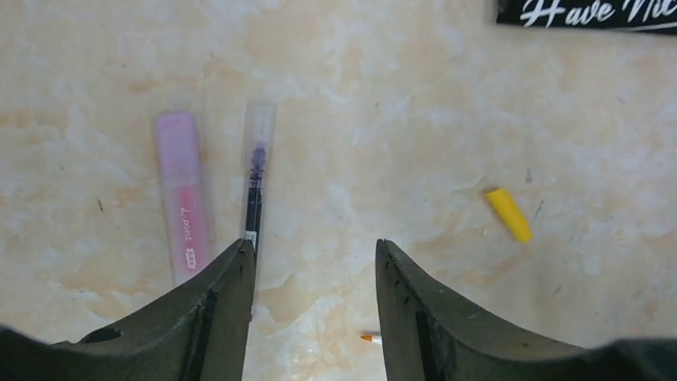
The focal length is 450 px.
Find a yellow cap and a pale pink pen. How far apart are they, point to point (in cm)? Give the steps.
Yellow cap: pixel (502, 201), depth: about 30.0 cm
Pale pink pen: pixel (176, 126), depth: about 27.5 cm
Gap across the image: about 21.7 cm
Depth gap = 30.0 - 27.5 = 2.5 cm
Straight-line distance = sqrt(gap across the image^2 + depth gap^2) = sqrt(21.7^2 + 2.5^2) = 21.8 cm
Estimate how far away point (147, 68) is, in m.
0.292
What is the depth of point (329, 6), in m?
0.304
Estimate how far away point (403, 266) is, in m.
0.117
